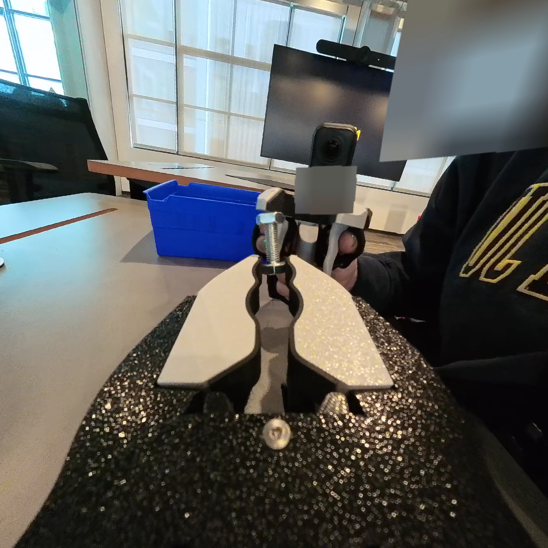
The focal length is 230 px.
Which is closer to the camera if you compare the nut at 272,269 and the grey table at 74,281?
the nut
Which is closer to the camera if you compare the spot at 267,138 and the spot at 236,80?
the spot at 267,138
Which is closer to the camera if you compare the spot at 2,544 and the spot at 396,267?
the spot at 2,544
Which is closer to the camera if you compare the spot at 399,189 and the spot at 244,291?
the spot at 244,291
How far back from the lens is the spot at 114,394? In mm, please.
60mm
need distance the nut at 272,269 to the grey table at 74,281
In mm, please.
292mm
